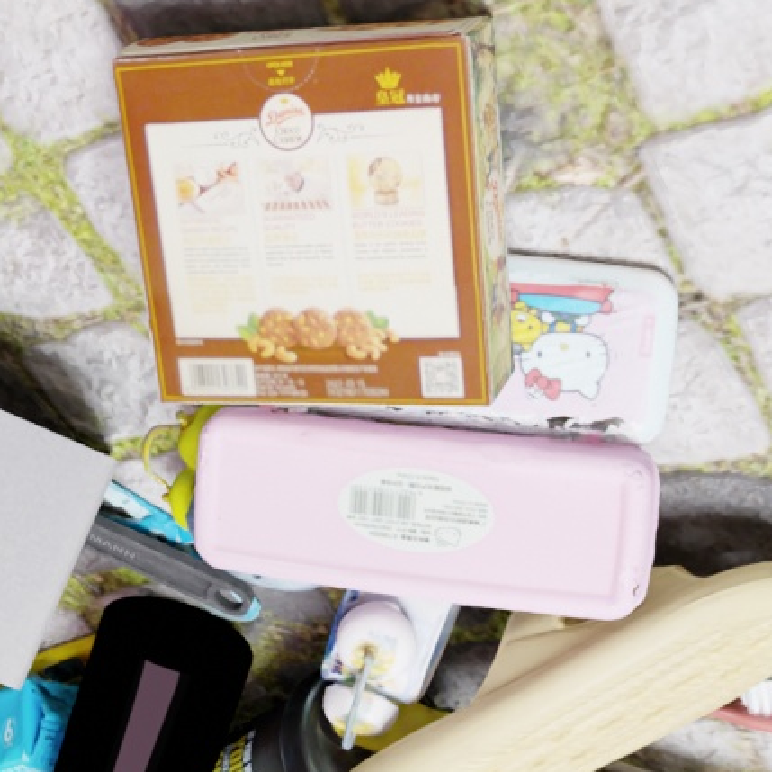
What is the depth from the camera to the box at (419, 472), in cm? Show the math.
Edges: (199, 433), (656, 433)
True span across the line of sight ≈ 19.6 cm
Apparent span = 656 − 199 = 457 px
Focal length ≈ 1650 px
Distance = focal length × true span ÷ apparent span = 1650 × 19.6 ÷ 457 = 70.8 cm
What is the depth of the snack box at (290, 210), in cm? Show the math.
Edges: (132, 204), (504, 204)
True span across the line of sight ≈ 14.7 cm
Apparent span = 504 − 132 = 372 px
Distance = focal length × true span ÷ apparent span = 1650 × 14.7 ÷ 372 = 65.2 cm
